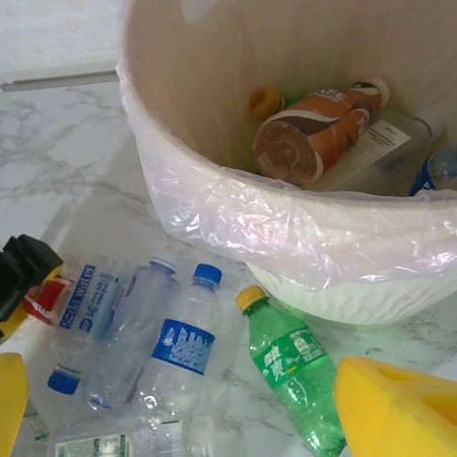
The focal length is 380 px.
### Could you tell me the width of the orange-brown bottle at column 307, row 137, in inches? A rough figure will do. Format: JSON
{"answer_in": 2}

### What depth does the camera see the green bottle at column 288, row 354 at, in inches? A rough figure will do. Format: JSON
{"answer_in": 13}

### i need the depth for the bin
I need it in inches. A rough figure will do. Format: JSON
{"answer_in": 5}

